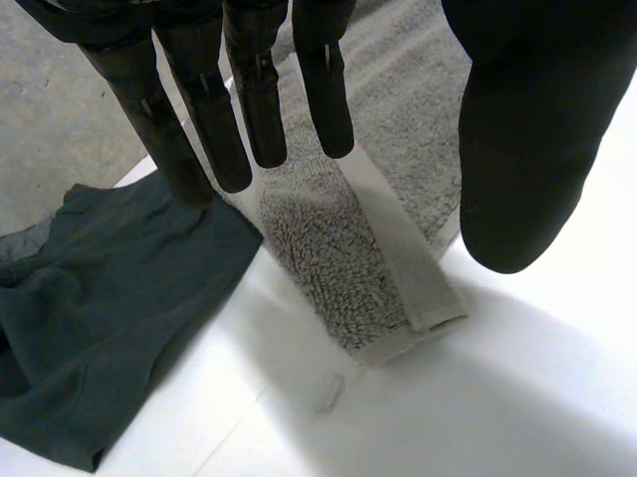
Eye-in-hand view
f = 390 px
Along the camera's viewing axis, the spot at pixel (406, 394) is 13.1 centimeters out.
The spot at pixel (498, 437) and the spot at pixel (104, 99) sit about 64.2 centimeters from each other.
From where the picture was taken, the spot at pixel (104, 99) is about 56.7 centimeters away.
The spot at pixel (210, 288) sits 22.7 centimeters from the camera.
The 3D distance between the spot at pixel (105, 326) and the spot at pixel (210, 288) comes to 6.9 centimeters.
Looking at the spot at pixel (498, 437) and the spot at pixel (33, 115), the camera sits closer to the spot at pixel (498, 437).
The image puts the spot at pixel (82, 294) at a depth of 27.3 centimeters.
